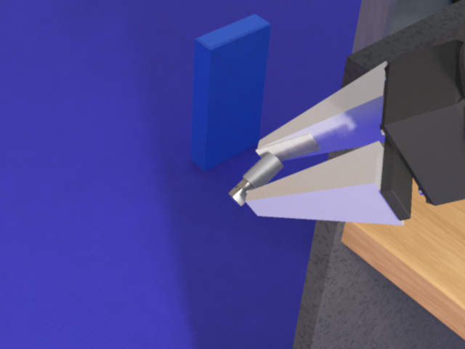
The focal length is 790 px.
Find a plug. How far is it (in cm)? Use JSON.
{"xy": [256, 177], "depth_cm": 42.5}
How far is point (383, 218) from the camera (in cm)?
37.3
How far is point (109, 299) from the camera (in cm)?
154.9
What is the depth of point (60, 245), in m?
1.647
